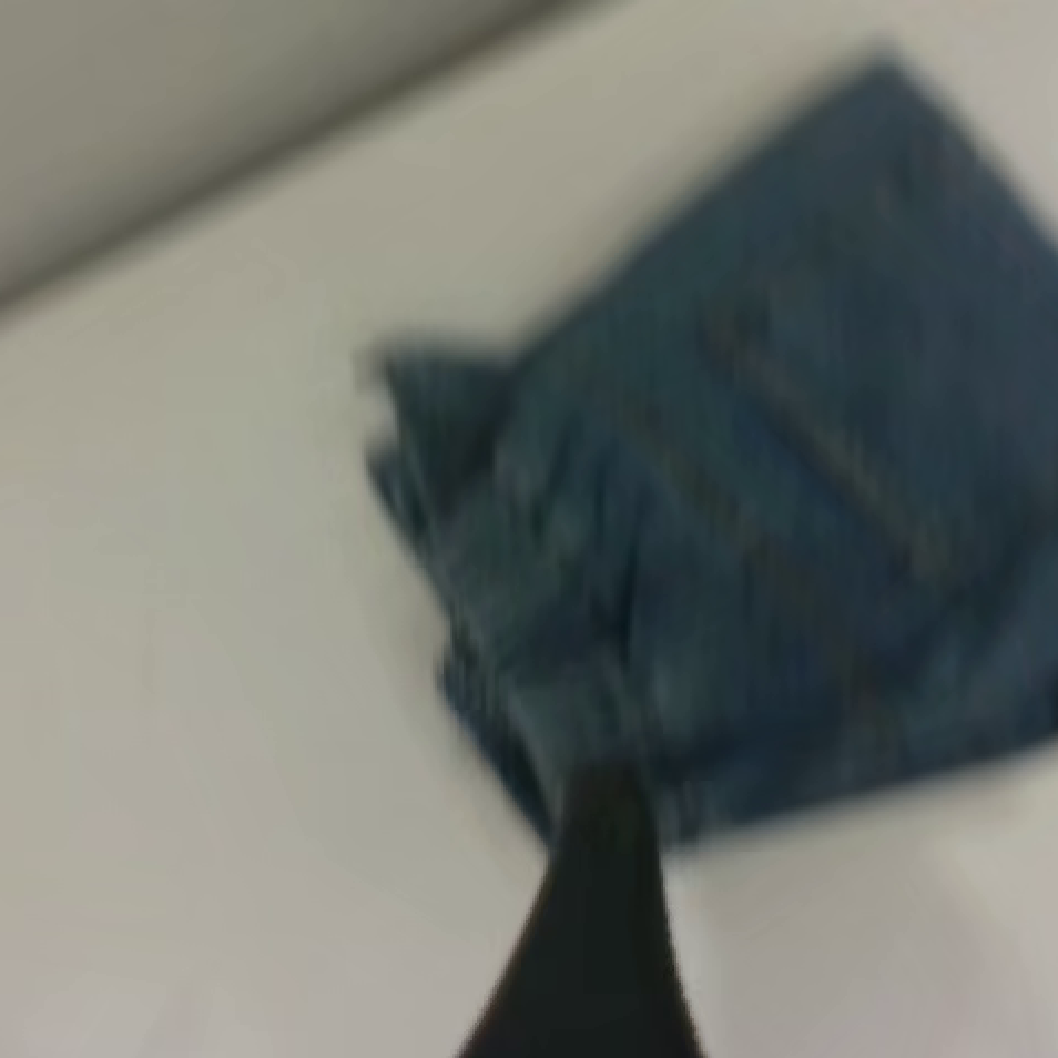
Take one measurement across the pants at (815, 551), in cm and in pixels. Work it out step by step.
Physical span ≈ 21.0 cm
Edges: (637, 254), (947, 771)
Span in pixels = √((947 − 637)² + (771 − 254)²) = 603 px
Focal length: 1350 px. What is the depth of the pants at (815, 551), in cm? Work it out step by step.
Depth = focal length × physical span / span in pixels = 1350 × 21.0 / 603 = 47.0 cm
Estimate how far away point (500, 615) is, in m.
0.474
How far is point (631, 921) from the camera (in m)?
0.097
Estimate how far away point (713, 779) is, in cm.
44.8
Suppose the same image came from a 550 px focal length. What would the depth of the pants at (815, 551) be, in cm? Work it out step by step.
Depth = focal length × physical span / span in pixels = 550 × 21.0 / 603 = 19.2 cm
